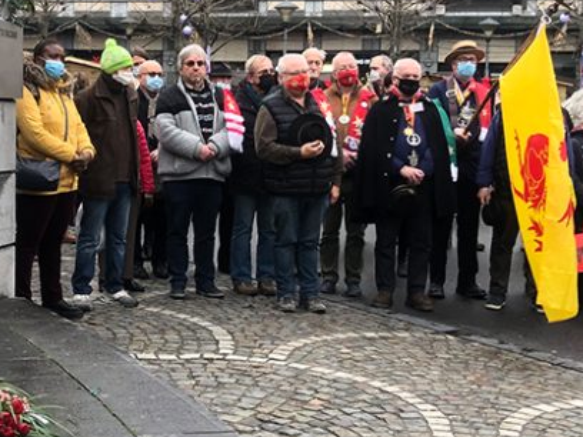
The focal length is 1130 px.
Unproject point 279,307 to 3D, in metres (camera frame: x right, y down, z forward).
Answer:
(-0.10, 0.72, 9.19)

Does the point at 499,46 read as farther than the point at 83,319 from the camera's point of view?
Yes

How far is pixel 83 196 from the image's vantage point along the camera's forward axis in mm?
8673

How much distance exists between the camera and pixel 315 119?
9.09 meters

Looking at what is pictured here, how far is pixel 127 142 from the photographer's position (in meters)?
8.90

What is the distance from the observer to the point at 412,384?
681 centimetres

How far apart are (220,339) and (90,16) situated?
44.4 metres

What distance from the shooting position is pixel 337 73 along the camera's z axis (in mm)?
10904

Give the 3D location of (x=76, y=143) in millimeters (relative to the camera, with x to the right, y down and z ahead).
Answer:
(-1552, -544, 8073)

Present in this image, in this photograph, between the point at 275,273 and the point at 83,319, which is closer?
the point at 83,319

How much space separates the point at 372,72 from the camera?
11856 mm

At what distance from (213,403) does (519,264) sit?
7.16m

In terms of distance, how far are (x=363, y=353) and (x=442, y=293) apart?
9.28 ft

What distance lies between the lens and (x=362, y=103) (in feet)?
36.6

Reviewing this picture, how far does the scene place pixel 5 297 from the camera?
8.12 meters

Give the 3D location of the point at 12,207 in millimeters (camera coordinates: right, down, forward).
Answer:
(-2059, -81, 8187)

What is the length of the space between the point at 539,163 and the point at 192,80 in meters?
2.85

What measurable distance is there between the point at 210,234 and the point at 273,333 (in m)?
1.70

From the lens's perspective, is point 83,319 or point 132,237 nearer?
point 83,319

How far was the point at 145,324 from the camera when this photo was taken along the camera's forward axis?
26.9ft

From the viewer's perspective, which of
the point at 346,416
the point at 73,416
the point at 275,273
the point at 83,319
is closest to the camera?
the point at 73,416

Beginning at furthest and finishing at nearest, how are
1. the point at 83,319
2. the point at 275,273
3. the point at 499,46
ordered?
the point at 499,46
the point at 275,273
the point at 83,319

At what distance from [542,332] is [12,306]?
4.04 metres
